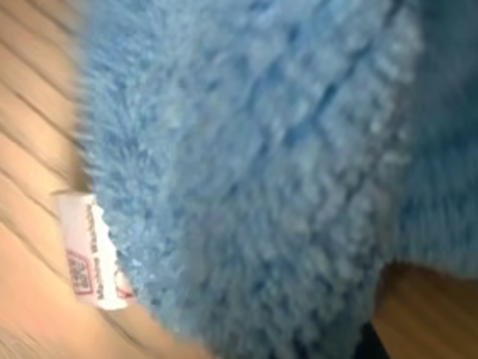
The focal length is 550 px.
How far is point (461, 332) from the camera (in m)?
0.115
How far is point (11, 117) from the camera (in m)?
0.113
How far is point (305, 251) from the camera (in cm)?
7.9
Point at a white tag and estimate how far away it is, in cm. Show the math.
Location: (88, 248)
Edge pixels: (65, 192), (110, 311)
Size in the image = √((110 - 65)² + (311 - 192)²) = 127 px
True size ≈ 2.8 cm
Distance = focal length × true size / size in the image = 550 × 2.8 / 127 = 12.1 cm
